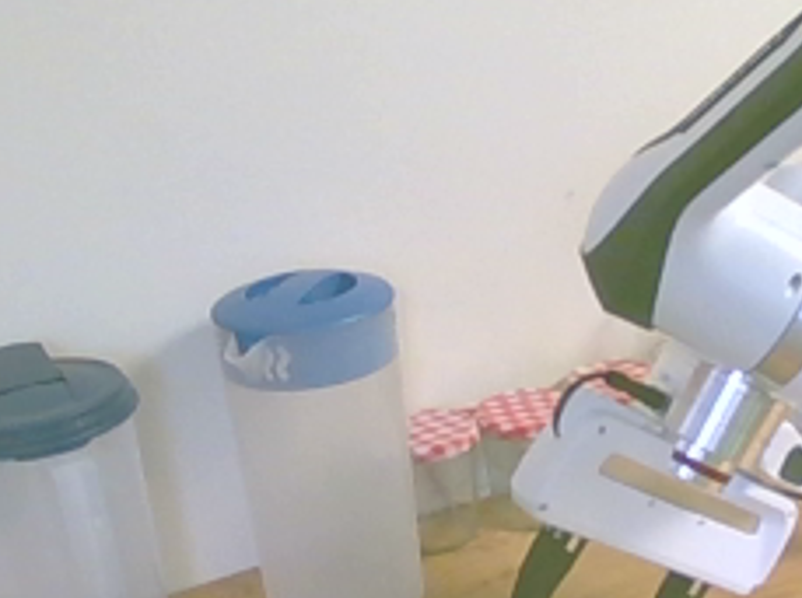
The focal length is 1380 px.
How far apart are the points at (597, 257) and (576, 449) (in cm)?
12.4
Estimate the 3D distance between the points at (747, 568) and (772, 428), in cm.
11.2
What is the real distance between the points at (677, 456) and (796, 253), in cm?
16.5
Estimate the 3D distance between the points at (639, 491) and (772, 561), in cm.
12.5
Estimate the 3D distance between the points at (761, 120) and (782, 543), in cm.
35.1
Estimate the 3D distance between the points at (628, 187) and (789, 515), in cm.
27.5
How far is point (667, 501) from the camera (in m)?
0.840
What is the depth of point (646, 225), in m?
0.693
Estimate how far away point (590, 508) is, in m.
0.813
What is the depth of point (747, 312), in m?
0.712
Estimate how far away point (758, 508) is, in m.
0.881
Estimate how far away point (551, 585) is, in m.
0.829
